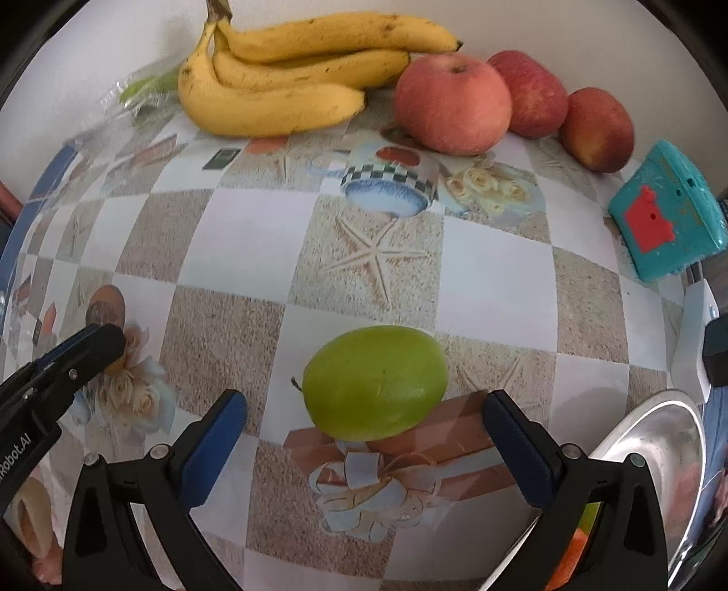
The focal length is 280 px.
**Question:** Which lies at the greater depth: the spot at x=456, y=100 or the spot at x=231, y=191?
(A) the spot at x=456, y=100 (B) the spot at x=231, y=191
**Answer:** B

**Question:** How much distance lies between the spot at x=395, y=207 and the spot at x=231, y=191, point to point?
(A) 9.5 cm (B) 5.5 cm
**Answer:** A

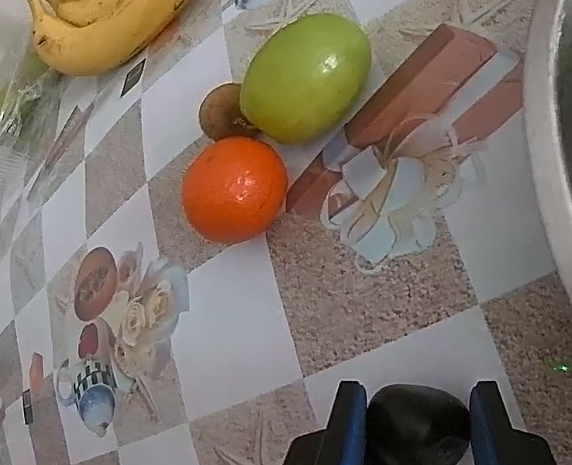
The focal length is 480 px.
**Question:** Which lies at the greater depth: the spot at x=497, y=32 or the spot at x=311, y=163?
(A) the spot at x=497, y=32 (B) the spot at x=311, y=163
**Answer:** B

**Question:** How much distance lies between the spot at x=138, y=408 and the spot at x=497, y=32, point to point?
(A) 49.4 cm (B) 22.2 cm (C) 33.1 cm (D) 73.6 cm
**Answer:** B

